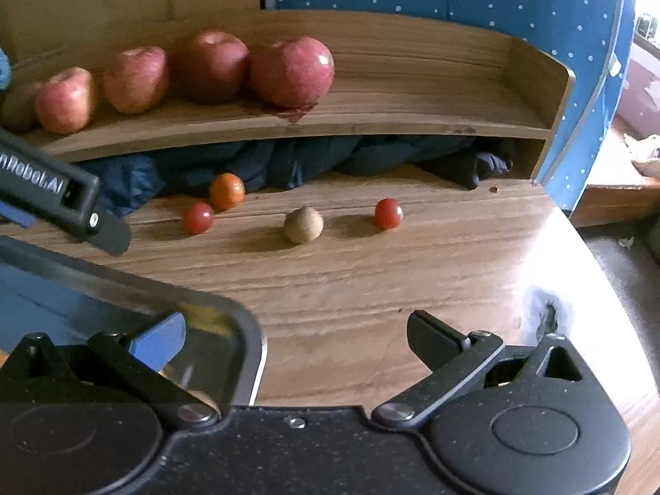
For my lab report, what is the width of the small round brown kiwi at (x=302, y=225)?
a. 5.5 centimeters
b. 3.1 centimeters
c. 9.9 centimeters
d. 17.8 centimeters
b
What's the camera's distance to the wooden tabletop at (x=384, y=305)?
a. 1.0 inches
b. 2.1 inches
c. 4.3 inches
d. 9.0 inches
d
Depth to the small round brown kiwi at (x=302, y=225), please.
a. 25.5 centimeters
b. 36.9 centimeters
a
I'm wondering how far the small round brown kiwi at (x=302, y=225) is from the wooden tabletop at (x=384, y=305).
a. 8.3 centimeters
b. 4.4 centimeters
a
